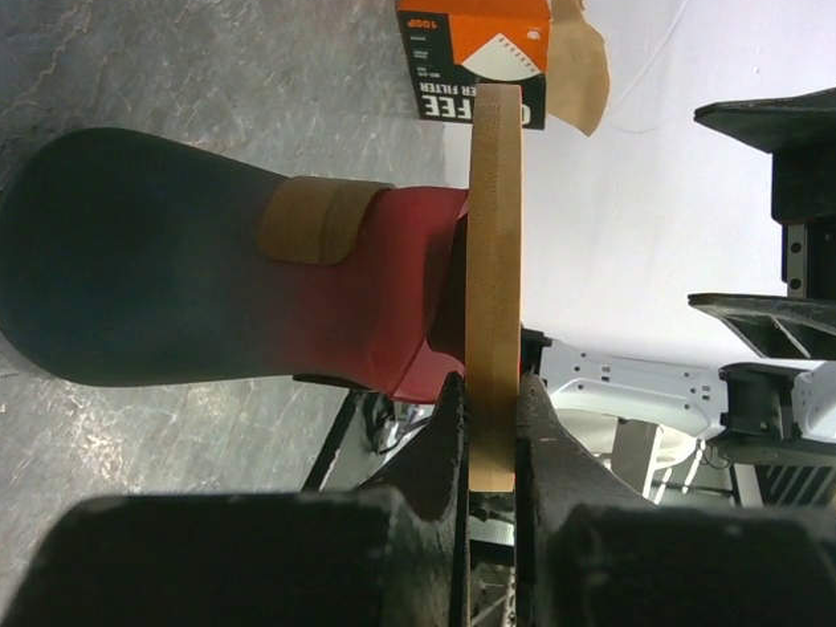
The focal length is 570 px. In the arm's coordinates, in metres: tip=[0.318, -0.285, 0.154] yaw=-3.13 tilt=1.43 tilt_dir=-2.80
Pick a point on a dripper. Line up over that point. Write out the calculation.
Dripper: at (264, 294)
Spot straight below the gripper: (7, 336)
Offset right in the image ≈ 0.017 m
Offset up in the image ≈ 0.011 m
Image right, in the arm's axes = (cos(yaw), sin(yaw)) = (cos(-3.13), sin(-3.13)) = (-1.000, -0.012)
Image up, in the arm's axes = (-sin(yaw), cos(yaw)) = (0.012, -1.000)
Move = offset right * image right + offset up * image up = 0.017 * (-1.000, -0.012) + 0.011 * (0.012, -1.000) = (-0.017, -0.011) m
Goal = tip + move = (0.318, -0.285) + (-0.017, -0.011) = (0.301, -0.296) m
Distance to move = sqrt((-0.017)^2 + (-0.011)^2) = 0.02025 m
Lined up before moving (within 0.02 m)? 0.02025 >= 0.02, so no
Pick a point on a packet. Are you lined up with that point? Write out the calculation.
Packet: at (472, 56)
Spot straight below the gripper: (7, 336)
Offset right in the image ≈ 0.431 m
Offset up in the image ≈ 0.018 m
Image right, in the arm's axes = (cos(yaw), sin(yaw)) = (cos(-3.13), sin(-3.13)) = (-1.000, -0.012)
Image up, in the arm's axes = (-sin(yaw), cos(yaw)) = (0.012, -1.000)
Move = offset right * image right + offset up * image up = 0.431 * (-1.000, -0.012) + 0.018 * (0.012, -1.000) = (-0.431, -0.023) m
Goal = tip + move = (0.318, -0.285) + (-0.431, -0.023) = (-0.113, -0.308) m
Distance to move = sqrt((-0.431)^2 + (-0.023)^2) = 0.432 m
Lined up (within 0.02 m)? 0.432 >= 0.02, so no
